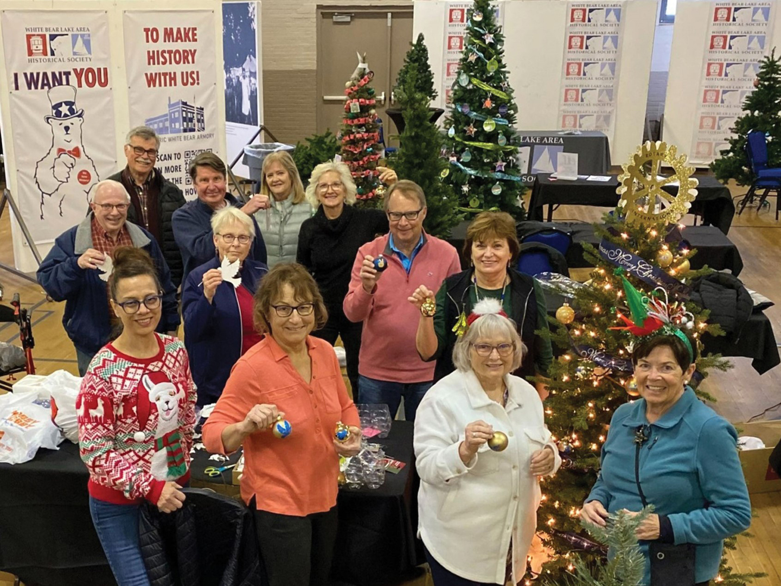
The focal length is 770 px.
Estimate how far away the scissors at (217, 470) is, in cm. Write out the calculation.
Edge pixels: (204, 471), (233, 469)
Physical span parallel to the image plane ≈ 11.3 cm
Span in the image = √((233 - 204)² + (471 - 469)²) = 29 px
Distance = focal length · physical span / span in the image = 770 · 11.3 / 29 = 300.0 cm
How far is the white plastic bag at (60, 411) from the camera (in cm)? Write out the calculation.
Edge pixels: (68, 372), (65, 438)
Physical span parallel to the image plane ≈ 26.9 cm
Span in the image = √((68 - 65)² + (438 - 372)²) = 66 px
Distance = focal length · physical span / span in the image = 770 · 26.9 / 66 = 313.8 cm
